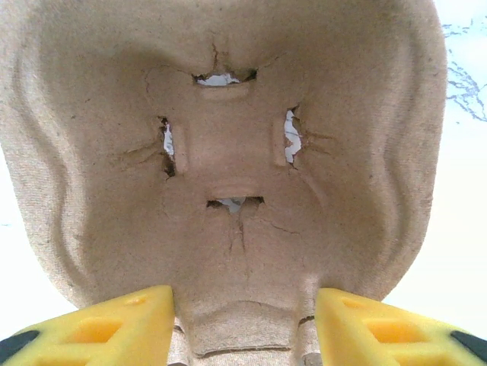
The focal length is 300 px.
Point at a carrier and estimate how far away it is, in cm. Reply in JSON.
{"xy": [228, 153], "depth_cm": 11.3}
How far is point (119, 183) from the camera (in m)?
0.09
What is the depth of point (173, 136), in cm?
11.0
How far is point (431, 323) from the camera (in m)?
0.07
